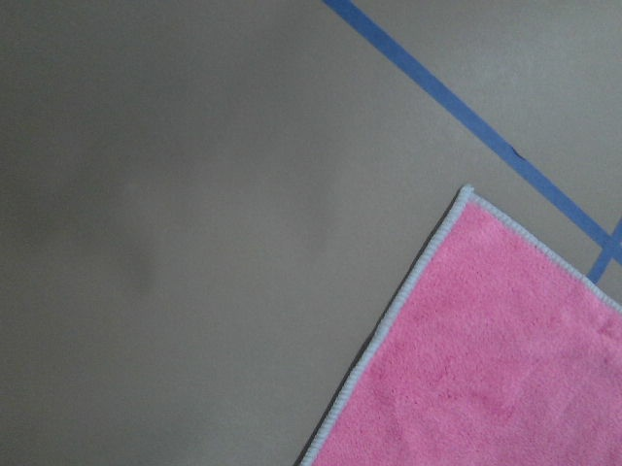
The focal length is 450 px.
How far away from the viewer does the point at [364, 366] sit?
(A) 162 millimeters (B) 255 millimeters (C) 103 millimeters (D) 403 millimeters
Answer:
(B) 255 millimeters
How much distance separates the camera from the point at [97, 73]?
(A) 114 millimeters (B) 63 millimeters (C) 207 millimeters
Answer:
(C) 207 millimeters
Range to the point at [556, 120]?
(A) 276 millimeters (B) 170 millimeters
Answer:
(A) 276 millimeters
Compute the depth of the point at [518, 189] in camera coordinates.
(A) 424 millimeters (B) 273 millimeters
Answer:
(B) 273 millimeters
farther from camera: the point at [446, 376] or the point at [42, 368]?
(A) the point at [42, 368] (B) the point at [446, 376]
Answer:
(B) the point at [446, 376]
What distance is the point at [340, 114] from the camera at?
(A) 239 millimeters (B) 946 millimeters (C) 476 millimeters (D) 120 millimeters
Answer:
(A) 239 millimeters
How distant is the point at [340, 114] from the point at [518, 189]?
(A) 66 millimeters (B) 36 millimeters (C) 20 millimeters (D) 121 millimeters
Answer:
(D) 121 millimeters
